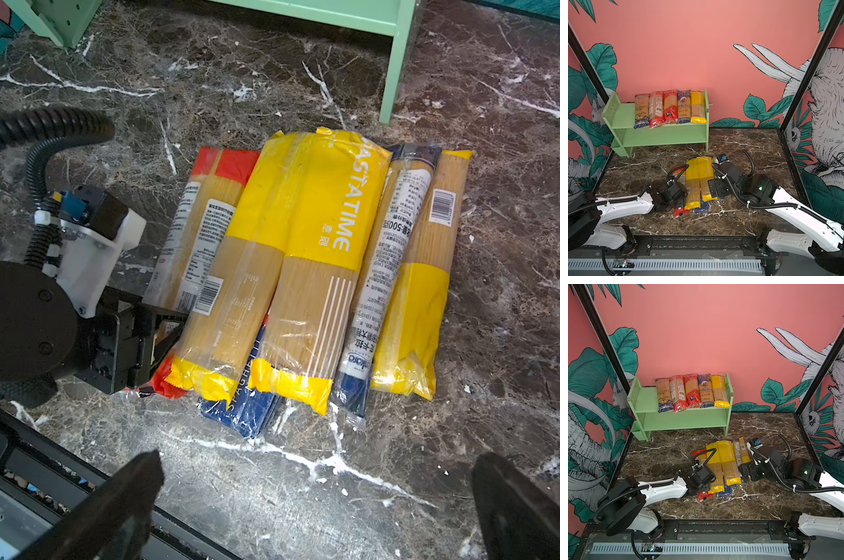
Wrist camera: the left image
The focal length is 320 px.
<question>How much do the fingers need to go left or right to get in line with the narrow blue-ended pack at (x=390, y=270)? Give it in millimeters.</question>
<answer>76 mm right</answer>
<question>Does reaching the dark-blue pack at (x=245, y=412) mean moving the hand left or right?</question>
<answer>Left</answer>
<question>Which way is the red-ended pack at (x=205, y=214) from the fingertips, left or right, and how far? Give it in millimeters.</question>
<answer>120 mm left</answer>
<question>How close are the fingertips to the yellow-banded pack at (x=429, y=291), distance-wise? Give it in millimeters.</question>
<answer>256 mm</answer>
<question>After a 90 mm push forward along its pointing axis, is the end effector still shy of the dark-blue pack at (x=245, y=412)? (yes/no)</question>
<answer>Yes</answer>
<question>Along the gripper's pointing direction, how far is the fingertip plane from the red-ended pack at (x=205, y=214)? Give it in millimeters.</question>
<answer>293 mm</answer>
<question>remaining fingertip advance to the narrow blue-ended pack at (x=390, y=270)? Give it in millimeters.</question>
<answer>221 mm</answer>
